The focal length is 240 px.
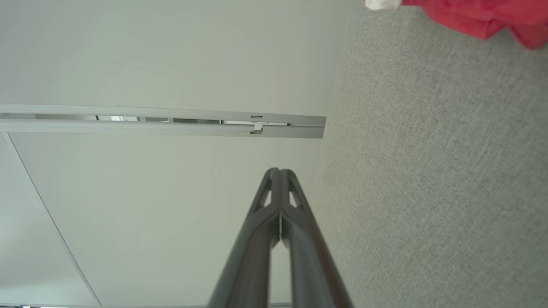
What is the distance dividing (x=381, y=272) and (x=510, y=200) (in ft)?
0.48

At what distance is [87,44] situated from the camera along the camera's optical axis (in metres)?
0.51

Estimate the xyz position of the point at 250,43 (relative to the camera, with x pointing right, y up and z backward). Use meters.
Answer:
(-0.052, 0.245, -0.540)

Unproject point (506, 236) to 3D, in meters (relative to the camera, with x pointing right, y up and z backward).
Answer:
(0.122, -0.044, -0.125)

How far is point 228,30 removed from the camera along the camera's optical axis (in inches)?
20.61

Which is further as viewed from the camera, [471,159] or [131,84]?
[131,84]

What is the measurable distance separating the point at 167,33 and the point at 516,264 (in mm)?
613

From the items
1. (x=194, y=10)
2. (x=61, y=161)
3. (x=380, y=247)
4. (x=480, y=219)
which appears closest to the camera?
(x=480, y=219)

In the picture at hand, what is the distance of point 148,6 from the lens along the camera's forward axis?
49.1cm

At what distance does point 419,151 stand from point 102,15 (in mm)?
619

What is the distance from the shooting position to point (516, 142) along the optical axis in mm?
120

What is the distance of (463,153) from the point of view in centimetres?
15.1

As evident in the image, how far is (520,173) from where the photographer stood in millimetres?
118

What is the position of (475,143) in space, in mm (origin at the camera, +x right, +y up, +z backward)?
(119, 6, -142)

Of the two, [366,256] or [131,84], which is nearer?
[366,256]

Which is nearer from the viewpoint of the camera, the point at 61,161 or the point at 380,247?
the point at 380,247

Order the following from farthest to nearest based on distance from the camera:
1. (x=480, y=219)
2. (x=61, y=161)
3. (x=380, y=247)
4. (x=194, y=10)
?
(x=61, y=161) > (x=194, y=10) > (x=380, y=247) > (x=480, y=219)

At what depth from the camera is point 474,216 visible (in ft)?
0.47

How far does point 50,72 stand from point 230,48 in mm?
406

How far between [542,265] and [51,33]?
2.519ft

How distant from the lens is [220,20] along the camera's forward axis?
514 mm

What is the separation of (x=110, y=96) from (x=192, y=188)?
12.32 inches

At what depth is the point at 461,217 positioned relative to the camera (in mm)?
151
